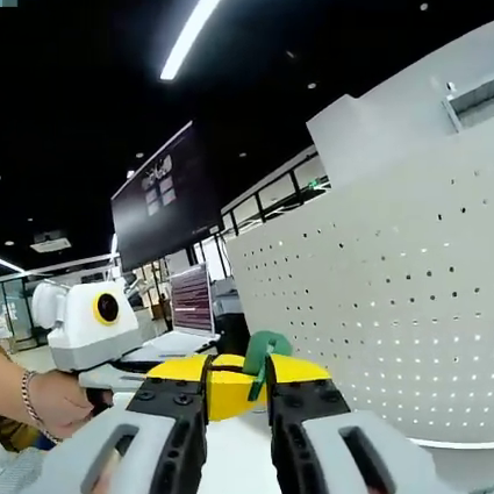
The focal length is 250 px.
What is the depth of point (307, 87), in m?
2.253
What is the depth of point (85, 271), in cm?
519.0
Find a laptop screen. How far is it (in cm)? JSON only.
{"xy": [192, 300], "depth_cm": 85.2}
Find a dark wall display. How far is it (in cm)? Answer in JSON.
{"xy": [163, 194], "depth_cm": 77.7}
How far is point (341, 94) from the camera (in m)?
2.453
